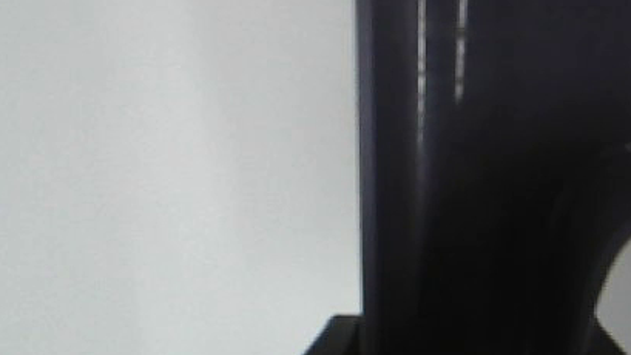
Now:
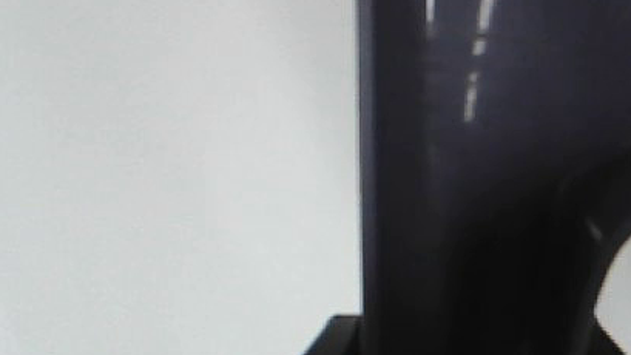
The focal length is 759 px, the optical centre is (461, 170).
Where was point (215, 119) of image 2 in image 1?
[46, 46]
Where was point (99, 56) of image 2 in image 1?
out of view
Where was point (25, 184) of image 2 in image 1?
out of view
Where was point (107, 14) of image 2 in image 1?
out of view
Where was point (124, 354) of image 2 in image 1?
out of view
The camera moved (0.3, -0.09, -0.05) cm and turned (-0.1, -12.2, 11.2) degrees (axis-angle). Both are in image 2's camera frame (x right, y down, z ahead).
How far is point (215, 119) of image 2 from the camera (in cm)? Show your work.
Same point in image 1: (46, 46)
Lens distortion: small
Corrected for the turn = (46, 46) rotated by (0.1, 12.2, -11.2) degrees = (221, 116)
Parallax in x = 221 - 215 = 6 px, too small to triangulate
Estimated depth ≈ 21.9 cm
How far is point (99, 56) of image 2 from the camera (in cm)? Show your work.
Same point in image 1: out of view, so can't triangulate
Estimated depth ≈ 22.0 cm
